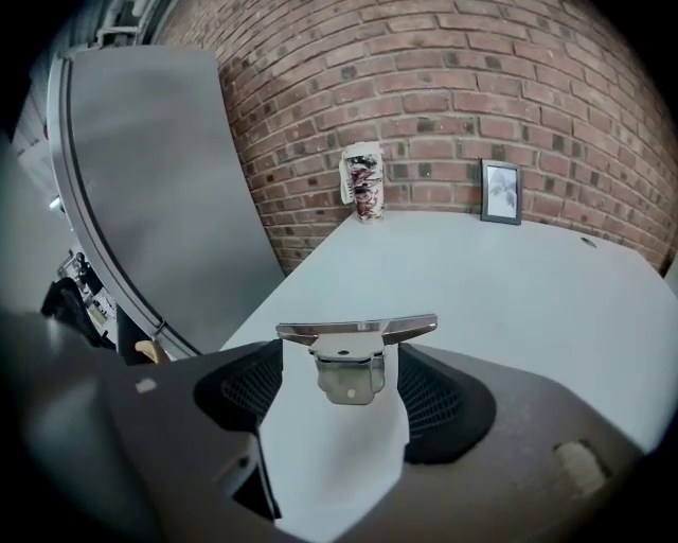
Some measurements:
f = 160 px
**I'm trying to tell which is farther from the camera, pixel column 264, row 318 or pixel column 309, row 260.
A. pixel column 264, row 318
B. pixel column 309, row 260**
B. pixel column 309, row 260

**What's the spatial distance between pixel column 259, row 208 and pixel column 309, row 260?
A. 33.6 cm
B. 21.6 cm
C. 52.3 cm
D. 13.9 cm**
C. 52.3 cm

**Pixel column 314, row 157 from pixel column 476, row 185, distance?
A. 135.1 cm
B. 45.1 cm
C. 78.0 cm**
B. 45.1 cm

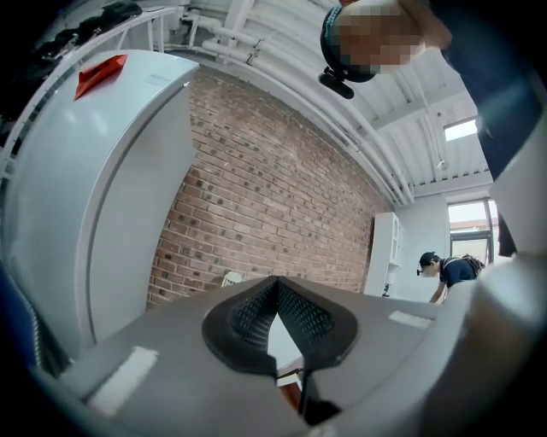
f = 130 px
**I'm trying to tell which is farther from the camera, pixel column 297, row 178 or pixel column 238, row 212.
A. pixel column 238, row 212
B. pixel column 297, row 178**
B. pixel column 297, row 178

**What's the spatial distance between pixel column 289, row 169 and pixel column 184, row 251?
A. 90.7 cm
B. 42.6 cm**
A. 90.7 cm

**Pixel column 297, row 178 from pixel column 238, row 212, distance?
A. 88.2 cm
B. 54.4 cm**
B. 54.4 cm

